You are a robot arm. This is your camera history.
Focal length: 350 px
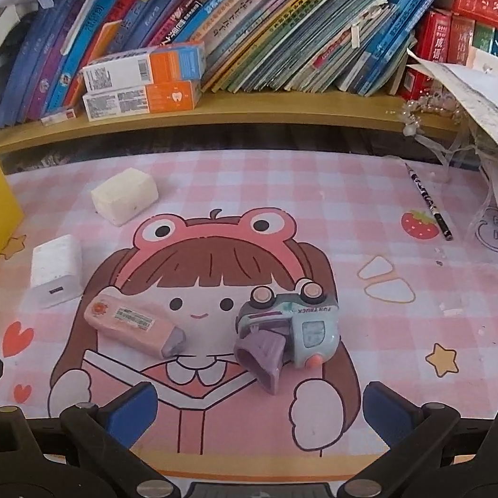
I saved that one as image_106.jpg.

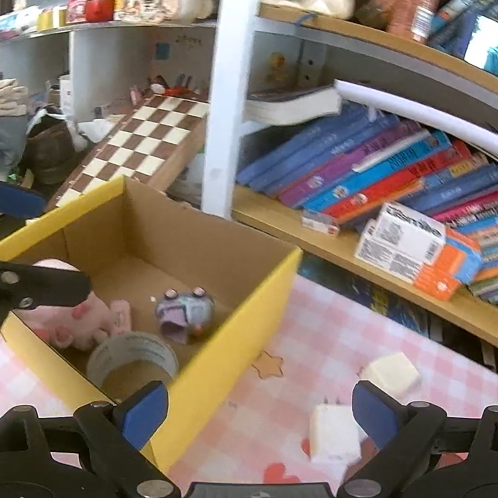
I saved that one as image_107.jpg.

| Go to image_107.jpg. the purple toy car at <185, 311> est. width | 6.0 cm |
